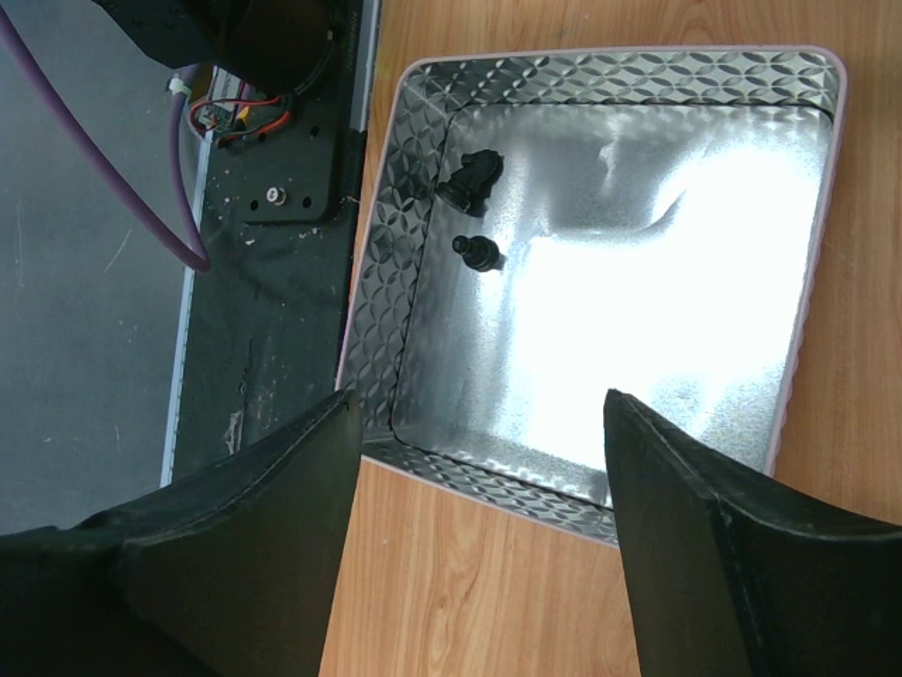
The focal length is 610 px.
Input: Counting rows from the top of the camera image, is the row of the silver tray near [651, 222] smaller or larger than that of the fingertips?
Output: The row number is smaller for the silver tray near [651, 222].
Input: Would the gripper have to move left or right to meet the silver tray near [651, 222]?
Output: Right for the silver tray near [651, 222].
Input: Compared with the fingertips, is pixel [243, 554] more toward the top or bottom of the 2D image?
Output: Pixel [243, 554] is closer to the bottom edge than the fingertips.
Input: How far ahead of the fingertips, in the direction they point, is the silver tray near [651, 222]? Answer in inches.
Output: That'd be 5 inches.
